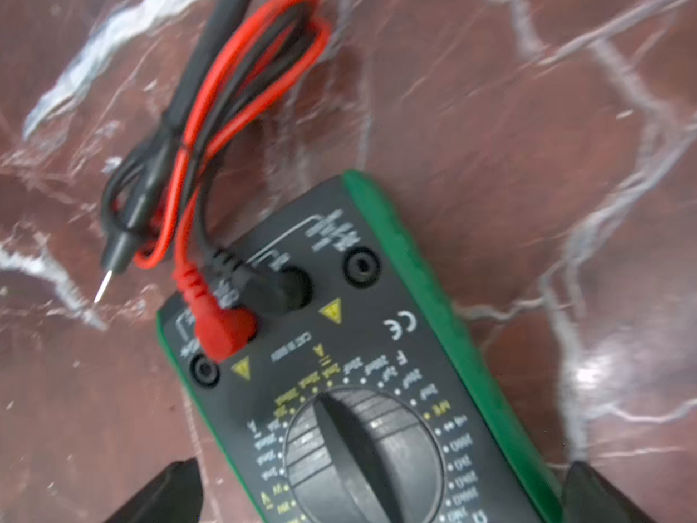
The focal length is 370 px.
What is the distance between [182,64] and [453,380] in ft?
0.41

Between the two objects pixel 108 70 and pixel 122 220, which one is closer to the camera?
pixel 122 220

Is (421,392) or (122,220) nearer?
(421,392)

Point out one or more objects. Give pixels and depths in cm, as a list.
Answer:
- multimeter (371,400): 9.7 cm

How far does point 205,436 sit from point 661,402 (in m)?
0.15

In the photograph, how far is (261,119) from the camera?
125 mm

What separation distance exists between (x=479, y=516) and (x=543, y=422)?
0.04 meters

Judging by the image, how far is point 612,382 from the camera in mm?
105

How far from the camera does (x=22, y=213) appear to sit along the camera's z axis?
15.8 centimetres

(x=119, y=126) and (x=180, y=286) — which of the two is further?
(x=119, y=126)

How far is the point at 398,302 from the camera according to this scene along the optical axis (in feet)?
0.30

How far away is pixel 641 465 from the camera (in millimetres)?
106

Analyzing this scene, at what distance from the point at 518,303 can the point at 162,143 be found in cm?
10.9

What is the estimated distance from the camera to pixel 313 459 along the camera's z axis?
10.3 centimetres

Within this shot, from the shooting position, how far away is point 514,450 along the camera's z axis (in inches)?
3.50

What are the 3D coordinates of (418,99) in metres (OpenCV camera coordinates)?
(0.021, -0.045, 0.111)

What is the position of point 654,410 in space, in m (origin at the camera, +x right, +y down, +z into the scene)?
(0.090, 0.041, 0.103)

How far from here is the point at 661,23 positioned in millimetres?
92
